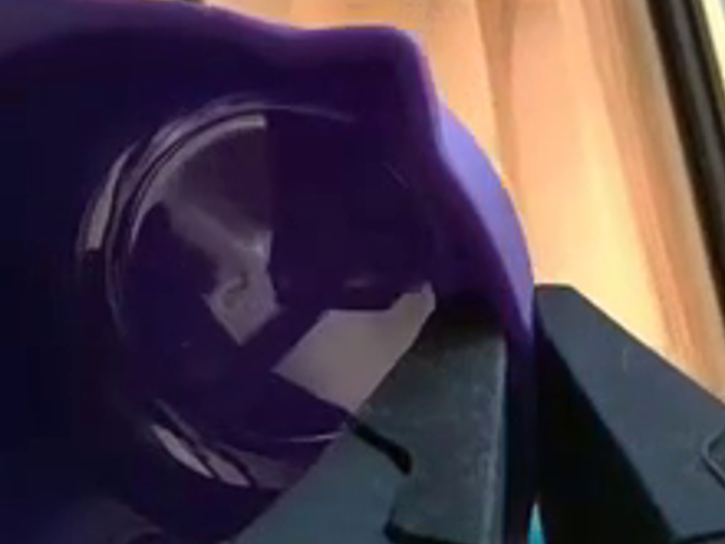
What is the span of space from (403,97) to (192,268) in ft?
0.130

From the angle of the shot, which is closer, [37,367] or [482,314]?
[482,314]

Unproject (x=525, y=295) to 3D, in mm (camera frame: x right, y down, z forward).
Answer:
(15, 2, 99)

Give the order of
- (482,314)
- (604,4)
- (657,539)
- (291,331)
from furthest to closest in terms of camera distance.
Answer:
(604,4) > (291,331) > (482,314) > (657,539)

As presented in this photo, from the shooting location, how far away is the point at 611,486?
0.072m

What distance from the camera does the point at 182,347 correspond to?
0.132 m

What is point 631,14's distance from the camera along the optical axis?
524mm

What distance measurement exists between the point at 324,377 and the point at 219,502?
0.069 feet

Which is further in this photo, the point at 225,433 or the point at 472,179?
the point at 225,433

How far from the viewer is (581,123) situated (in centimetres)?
49.5

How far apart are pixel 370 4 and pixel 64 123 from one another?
0.379m

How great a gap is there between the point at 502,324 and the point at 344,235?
0.107ft

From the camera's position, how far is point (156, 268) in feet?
0.432

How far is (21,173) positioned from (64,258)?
0.012 meters

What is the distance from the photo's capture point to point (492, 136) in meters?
0.480

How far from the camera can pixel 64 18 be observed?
0.351 ft

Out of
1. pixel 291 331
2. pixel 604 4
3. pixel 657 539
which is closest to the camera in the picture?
pixel 657 539

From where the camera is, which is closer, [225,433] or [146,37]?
[146,37]

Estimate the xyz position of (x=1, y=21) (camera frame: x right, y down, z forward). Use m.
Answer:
(-0.037, -0.026, 0.109)

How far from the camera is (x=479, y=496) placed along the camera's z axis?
6.6 cm

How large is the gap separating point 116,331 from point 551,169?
371 mm

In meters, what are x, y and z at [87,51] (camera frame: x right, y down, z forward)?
(-0.029, -0.023, 0.112)

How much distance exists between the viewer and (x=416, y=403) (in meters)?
0.079
